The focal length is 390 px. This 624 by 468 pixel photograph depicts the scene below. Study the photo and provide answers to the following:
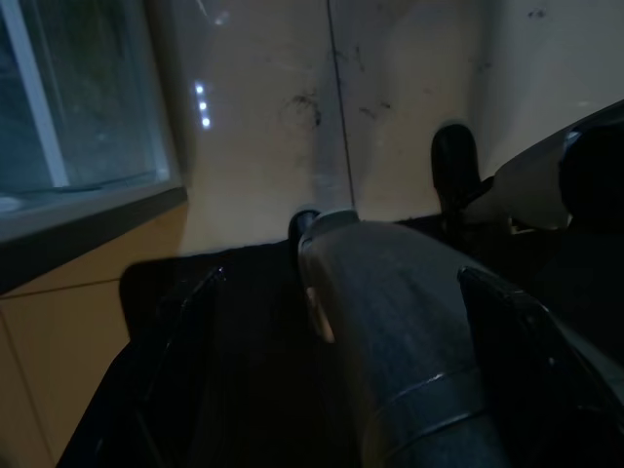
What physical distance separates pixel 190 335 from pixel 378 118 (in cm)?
55.2

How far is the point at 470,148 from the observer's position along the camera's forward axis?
1.913 ft

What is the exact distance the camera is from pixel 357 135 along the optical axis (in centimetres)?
58.7

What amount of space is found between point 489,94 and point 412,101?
4.72 inches

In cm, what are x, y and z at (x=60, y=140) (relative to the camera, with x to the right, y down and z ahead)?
(-20.7, -7.8, 31.7)

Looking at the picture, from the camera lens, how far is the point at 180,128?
551 mm

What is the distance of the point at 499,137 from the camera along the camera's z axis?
23.94 inches

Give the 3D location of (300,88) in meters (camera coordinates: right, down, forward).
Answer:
(-0.018, -0.213, 0.564)

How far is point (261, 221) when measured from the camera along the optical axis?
23.76 inches

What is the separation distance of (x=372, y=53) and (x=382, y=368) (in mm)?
541

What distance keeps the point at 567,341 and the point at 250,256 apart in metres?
0.559

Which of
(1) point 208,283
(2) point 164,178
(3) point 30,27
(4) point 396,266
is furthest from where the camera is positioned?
(2) point 164,178

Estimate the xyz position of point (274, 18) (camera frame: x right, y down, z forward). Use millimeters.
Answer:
(-53, -302, 538)

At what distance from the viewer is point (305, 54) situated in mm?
554

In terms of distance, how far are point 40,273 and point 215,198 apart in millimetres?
370

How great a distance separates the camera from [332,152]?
589 mm

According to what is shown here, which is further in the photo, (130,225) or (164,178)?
(164,178)

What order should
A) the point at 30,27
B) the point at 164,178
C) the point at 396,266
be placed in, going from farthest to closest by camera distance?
the point at 164,178 → the point at 30,27 → the point at 396,266

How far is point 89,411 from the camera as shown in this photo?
65mm

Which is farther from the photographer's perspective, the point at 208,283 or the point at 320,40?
the point at 320,40

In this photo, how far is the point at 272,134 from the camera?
575 mm

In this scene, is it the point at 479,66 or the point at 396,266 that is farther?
the point at 479,66

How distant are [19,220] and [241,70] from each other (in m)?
0.400
